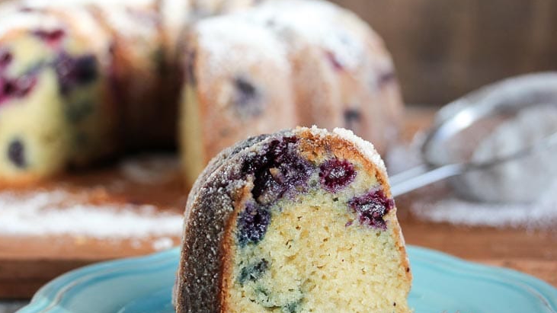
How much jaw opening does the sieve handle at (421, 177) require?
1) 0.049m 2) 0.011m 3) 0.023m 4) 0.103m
2
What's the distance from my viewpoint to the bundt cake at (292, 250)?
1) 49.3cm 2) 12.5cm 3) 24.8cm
1
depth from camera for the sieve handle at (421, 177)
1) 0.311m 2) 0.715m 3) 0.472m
2
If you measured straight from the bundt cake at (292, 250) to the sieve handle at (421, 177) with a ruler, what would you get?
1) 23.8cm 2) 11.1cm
1
